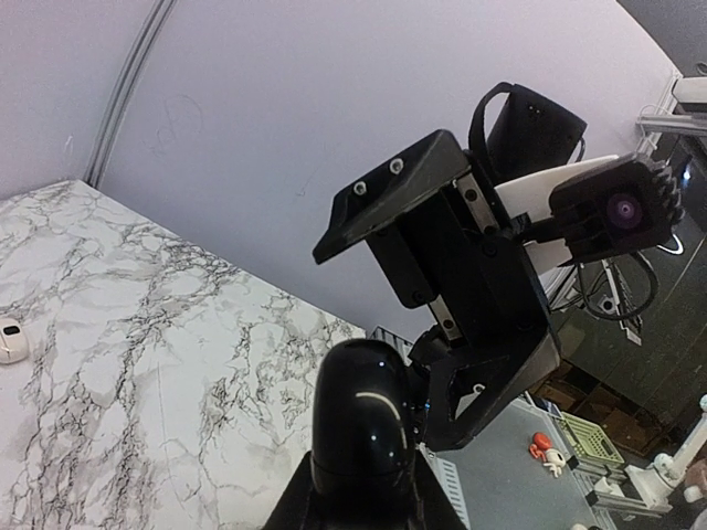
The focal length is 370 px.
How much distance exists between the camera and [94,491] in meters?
0.219

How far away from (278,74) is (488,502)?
813 millimetres

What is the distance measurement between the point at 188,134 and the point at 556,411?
45.75 inches

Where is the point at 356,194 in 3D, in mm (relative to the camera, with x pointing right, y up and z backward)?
(-2, 35, -168)

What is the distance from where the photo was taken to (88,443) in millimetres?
253

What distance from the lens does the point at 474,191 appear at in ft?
0.554

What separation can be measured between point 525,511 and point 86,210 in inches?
36.18

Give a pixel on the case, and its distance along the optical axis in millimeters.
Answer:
(365, 425), 62 millimeters

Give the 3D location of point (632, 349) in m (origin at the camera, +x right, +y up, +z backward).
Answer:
(2.520, -0.713, -2.775)

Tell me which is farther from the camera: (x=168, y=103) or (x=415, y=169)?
(x=168, y=103)

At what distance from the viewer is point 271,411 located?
0.430 meters

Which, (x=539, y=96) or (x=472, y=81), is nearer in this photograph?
(x=539, y=96)

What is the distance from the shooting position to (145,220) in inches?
25.46

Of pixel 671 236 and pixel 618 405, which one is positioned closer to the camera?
pixel 671 236

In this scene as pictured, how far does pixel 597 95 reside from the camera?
0.615 metres

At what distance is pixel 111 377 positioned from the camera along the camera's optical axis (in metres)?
0.329

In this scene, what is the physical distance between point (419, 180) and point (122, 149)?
78.9cm

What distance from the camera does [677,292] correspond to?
2556mm
